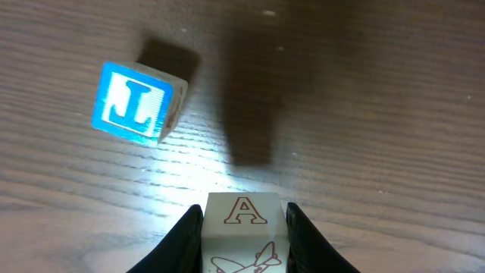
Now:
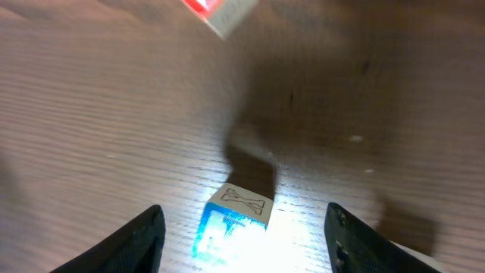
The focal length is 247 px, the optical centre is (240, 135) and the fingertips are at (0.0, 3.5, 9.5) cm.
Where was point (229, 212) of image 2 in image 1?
[132, 72]
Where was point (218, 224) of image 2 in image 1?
[121, 87]
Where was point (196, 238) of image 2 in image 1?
[98, 104]
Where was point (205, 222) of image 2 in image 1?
[108, 84]
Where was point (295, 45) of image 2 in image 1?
out of view
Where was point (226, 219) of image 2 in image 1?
[129, 81]
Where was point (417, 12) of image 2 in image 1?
out of view
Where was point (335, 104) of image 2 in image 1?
out of view
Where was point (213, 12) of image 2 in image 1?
out of view
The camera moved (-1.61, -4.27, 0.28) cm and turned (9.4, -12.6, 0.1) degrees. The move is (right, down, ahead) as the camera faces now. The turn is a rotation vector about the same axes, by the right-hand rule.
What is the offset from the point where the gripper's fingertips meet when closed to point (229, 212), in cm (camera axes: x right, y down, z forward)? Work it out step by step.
Same point in image 1: (132, 72)
Lens distortion: small
Without the rotation = (132, 72) rotated by (-9.4, 12.6, -0.1) degrees = (194, 117)
Shift in y = 117 - 212 = -95 px
Pixels from centre = 117 - 135 = -18 px
Depth = (focal length × move down - pixels from centre × move ahead) / shift = (247 × (-4.27) - (-18) × 0.28) / (-95) = (-1054.69 - (-5.04)) / (-95) = -1049.65 / (-95) = 11.0 cm
Right of the camera = (x - centre x) × depth / focal length = (229 - 240) × 11.0 / 247 = -0.5 cm
Down from the camera = (y - centre y) × depth / focal length = (212 - 135) × 11.0 / 247 = 3.4 cm
From the fingertips = (right, down, depth) - fingertips = (-0.5, 3.4, 11.0) - (0.0, 3.5, 9.5) = (-0.5, -0.1, 1.5) cm
Between the fingers? maybe
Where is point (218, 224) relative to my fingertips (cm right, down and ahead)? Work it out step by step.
Same point in image 1: (121, 87)
Lens distortion: small
Without the rotation = (121, 87) rotated by (-9.4, 12.6, -0.1) degrees = (184, 130)
Shift in y = 130 - 224 = -94 px
Pixels from centre = 130 - 135 = -5 px
Depth = (focal length × move down - pixels from centre × move ahead) / shift = (247 × (-4.27) - (-5) × 0.28) / (-94) = (-1054.69 - (-1.4)) / (-94) = -1053.29 / (-94) = 11.2 cm
Right of the camera = (x - centre x) × depth / focal length = (218 - 240) × 11.2 / 247 = -1.0 cm
Down from the camera = (y - centre y) × depth / focal length = (224 - 135) × 11.2 / 247 = 4.0 cm
From the fingertips = (right, down, depth) - fingertips = (-1.0, 4.0, 11.2) - (0.0, 3.5, 9.5) = (-1.0, 0.5, 1.7) cm
Between the fingers? maybe
